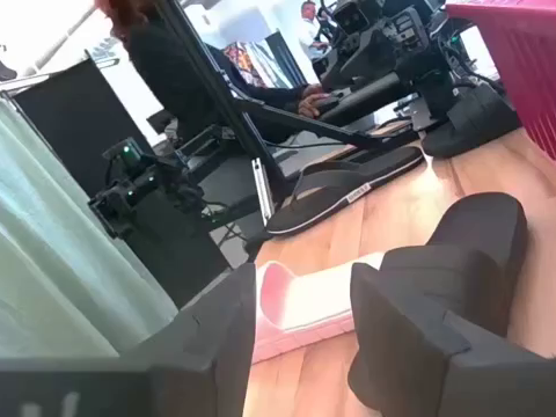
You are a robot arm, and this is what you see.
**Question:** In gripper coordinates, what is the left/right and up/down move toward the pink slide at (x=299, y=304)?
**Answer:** 0.7 inches right, then 7.1 inches down

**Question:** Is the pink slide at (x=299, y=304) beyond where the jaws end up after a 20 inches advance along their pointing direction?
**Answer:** no

